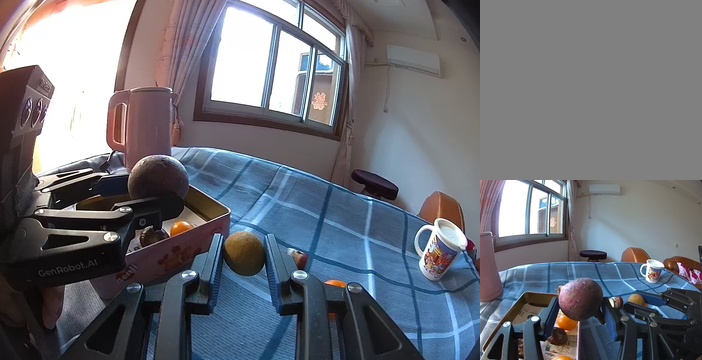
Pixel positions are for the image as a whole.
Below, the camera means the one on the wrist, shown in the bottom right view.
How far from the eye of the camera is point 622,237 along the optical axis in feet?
7.65

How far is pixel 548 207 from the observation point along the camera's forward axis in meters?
1.47

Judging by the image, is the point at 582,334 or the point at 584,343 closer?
the point at 584,343

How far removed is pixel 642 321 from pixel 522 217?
161.2cm

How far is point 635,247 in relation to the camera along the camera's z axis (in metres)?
2.32

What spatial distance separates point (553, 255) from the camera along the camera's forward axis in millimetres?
1835

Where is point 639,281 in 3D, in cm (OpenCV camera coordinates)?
(23.6, 5.2, 44.5)

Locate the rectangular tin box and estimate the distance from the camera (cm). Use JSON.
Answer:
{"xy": [530, 297], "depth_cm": 22.4}

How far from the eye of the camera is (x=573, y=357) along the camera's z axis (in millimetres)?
120

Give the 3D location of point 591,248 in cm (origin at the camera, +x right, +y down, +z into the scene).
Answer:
(2.8, -54.5, 259.3)

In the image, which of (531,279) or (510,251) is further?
(510,251)

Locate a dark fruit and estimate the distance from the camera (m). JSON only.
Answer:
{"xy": [557, 336], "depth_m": 0.136}

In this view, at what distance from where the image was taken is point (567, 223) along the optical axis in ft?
7.17

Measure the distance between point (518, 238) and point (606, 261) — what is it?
2.09 meters

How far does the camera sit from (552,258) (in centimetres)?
180.6

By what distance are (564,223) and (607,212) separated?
110.9 centimetres

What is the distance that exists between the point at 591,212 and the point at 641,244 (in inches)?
58.41

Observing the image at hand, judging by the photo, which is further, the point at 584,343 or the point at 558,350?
the point at 584,343

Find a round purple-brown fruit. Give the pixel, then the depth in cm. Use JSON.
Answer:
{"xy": [580, 299], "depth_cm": 8.8}

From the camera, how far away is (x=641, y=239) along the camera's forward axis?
2.22 m
